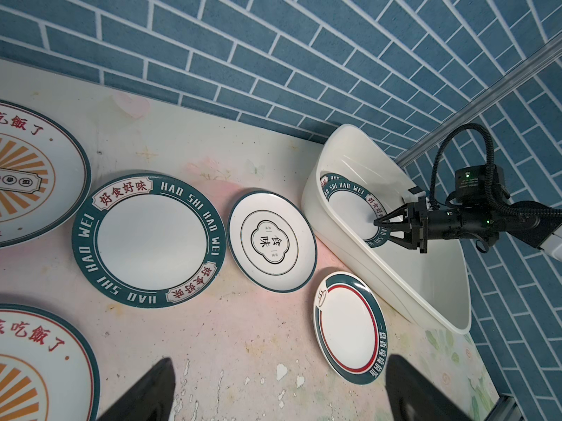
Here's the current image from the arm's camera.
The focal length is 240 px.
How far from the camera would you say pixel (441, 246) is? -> around 65.3 cm
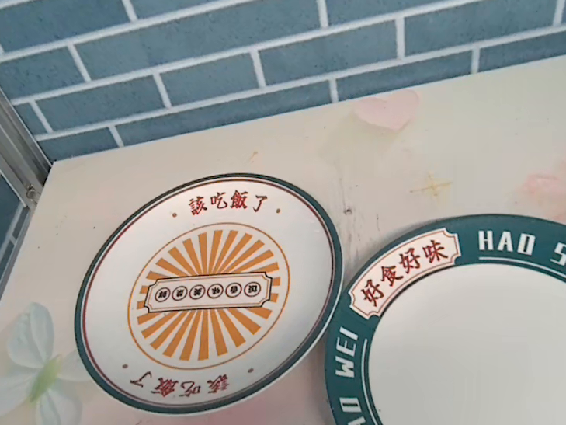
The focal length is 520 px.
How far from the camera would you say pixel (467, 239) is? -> around 32.2 cm
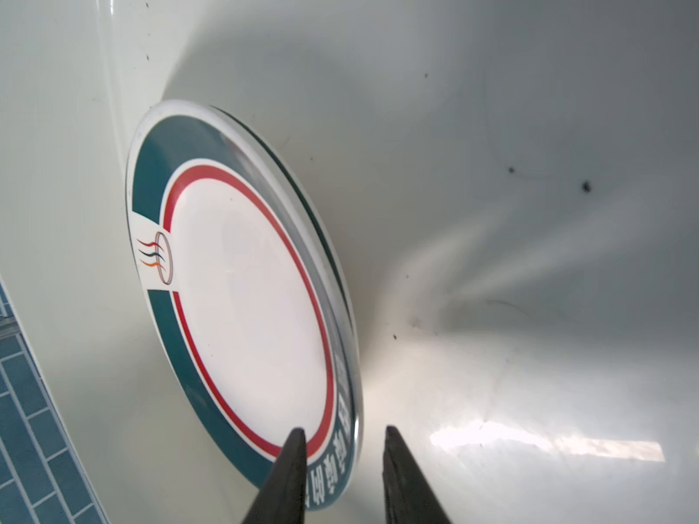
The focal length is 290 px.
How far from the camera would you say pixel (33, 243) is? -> around 16.7 cm
